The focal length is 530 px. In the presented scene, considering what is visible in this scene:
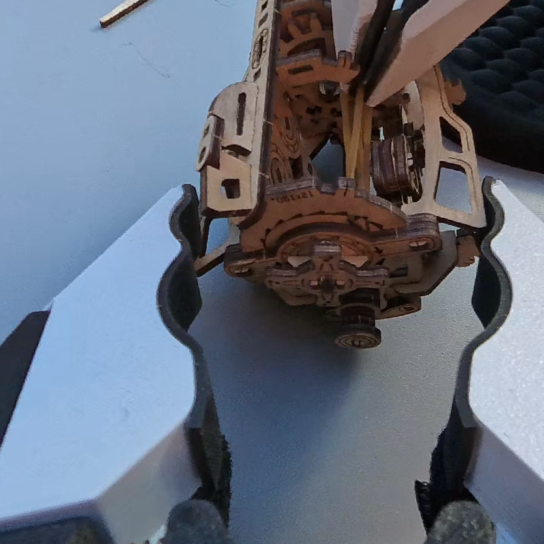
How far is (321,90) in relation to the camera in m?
0.14

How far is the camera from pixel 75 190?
0.601 feet

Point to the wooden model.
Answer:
[329, 166]

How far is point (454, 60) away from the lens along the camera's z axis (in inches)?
8.53

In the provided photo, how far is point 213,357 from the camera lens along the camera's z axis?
0.17 meters

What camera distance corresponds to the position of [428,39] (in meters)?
0.12

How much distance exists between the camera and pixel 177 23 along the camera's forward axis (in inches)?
8.84

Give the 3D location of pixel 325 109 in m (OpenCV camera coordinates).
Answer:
(0.016, -0.047, 0.145)

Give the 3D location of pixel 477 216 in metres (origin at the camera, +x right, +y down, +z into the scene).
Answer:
(0.048, -0.013, 0.115)

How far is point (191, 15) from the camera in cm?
22.8

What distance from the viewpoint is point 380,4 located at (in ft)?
0.38
